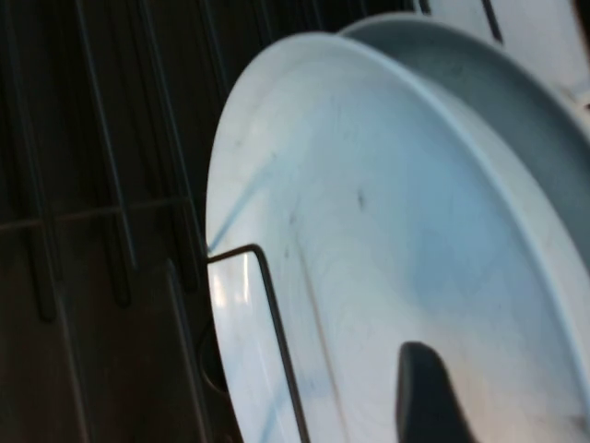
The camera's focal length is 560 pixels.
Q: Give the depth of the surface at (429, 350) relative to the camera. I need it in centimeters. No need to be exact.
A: 11 cm
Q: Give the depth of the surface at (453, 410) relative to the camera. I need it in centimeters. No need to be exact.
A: 9 cm
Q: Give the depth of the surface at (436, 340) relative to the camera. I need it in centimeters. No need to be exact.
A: 16 cm
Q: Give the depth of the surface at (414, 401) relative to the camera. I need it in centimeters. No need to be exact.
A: 9 cm
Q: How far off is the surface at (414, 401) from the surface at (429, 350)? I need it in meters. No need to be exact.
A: 0.02 m
